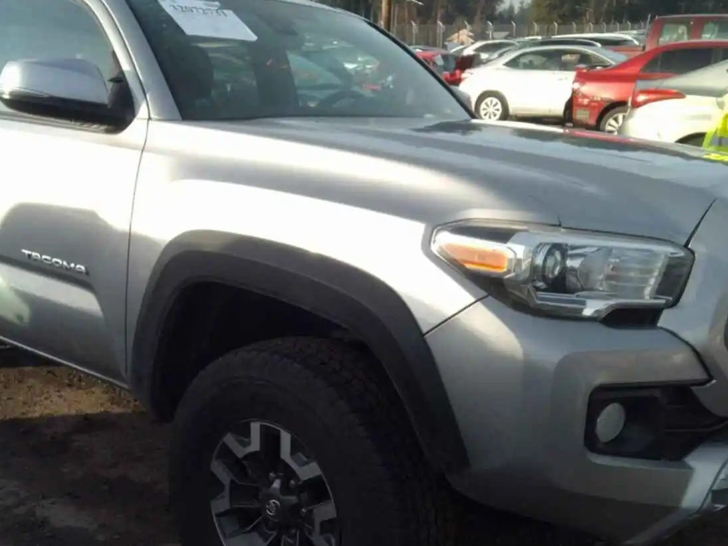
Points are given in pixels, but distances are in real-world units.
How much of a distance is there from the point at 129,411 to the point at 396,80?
1.94 metres

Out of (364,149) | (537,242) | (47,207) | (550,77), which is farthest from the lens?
(550,77)

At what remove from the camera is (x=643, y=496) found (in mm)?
2162

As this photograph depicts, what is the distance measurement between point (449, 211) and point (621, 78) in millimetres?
10567

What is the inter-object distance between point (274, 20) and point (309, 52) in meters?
0.18

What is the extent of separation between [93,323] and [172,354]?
347 mm

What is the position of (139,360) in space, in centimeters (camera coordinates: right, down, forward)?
(-68, 27, 284)

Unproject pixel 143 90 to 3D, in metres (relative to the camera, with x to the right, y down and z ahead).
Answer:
(-0.69, -0.57, 2.96)

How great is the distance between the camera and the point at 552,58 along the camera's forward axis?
54.1 feet

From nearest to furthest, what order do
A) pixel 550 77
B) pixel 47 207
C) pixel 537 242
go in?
pixel 537 242
pixel 47 207
pixel 550 77

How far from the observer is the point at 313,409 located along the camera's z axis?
91.3 inches

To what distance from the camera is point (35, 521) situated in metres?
3.31

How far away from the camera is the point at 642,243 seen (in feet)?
7.30

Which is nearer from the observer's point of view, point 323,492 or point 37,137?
point 323,492

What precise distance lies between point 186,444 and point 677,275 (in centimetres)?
136

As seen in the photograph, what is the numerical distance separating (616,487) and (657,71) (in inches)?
443

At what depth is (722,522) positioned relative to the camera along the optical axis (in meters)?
3.49

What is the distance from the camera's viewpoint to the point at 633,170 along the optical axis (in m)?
2.55

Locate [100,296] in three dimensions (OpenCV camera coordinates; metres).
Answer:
(-0.84, 0.08, 2.97)

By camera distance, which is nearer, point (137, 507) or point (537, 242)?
point (537, 242)

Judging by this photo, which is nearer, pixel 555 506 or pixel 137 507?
pixel 555 506

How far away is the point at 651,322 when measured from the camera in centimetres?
220

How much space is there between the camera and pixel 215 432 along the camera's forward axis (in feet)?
8.44
